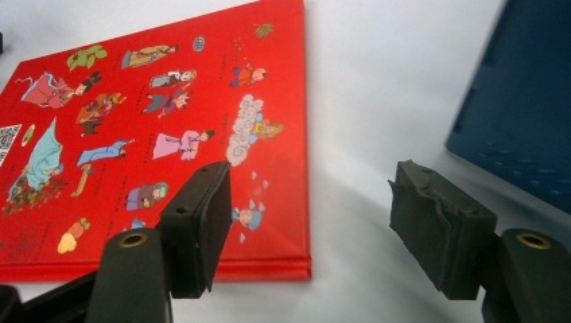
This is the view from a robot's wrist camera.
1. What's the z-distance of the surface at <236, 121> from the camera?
0.153 m
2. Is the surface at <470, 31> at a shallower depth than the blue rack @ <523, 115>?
no
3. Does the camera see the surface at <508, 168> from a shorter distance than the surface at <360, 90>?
yes
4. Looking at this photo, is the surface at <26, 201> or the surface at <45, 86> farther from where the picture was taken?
the surface at <45, 86>
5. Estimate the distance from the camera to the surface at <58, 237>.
0.151 m
